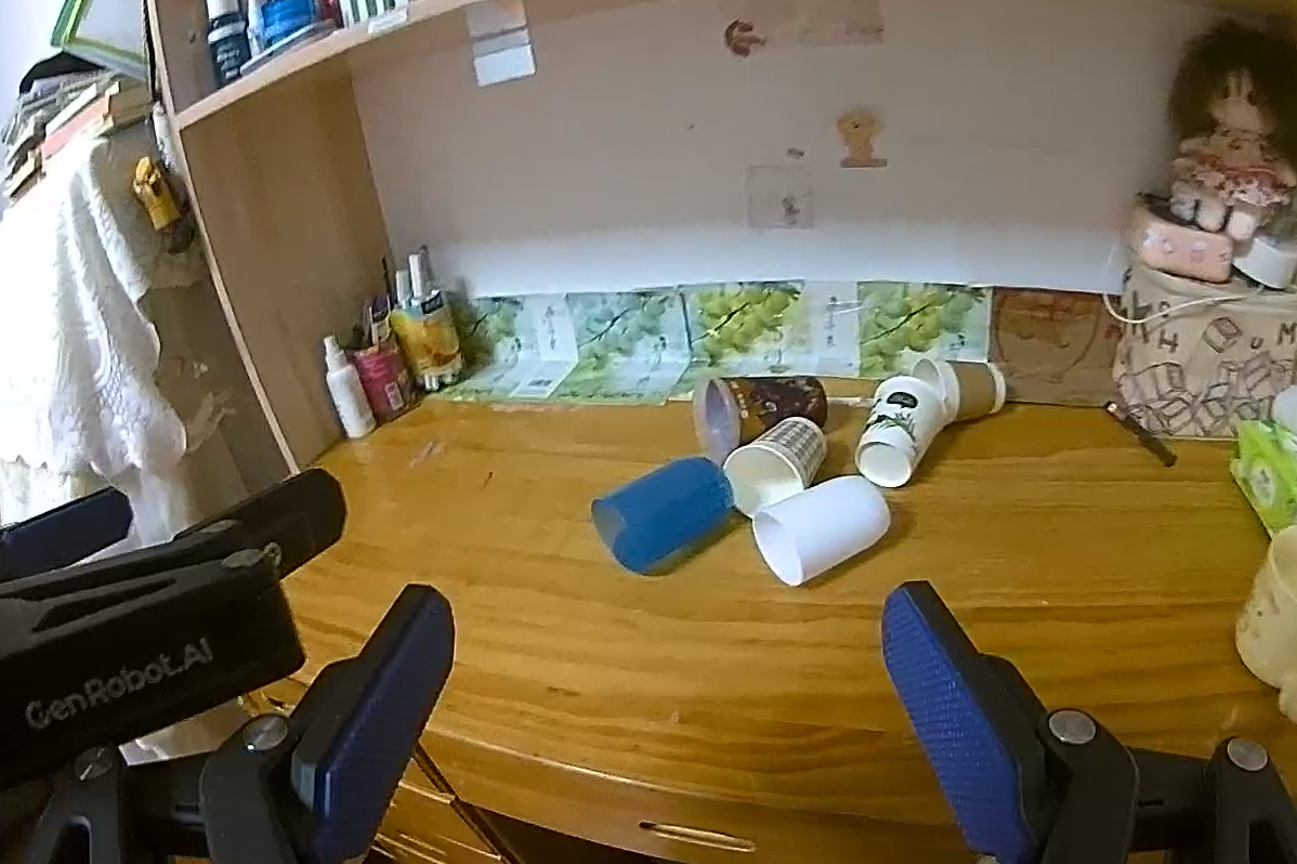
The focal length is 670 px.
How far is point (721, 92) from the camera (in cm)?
64.6
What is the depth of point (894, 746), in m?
0.346
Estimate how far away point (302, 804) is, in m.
0.064
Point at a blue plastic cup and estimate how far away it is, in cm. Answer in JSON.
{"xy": [651, 520], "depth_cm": 49.9}
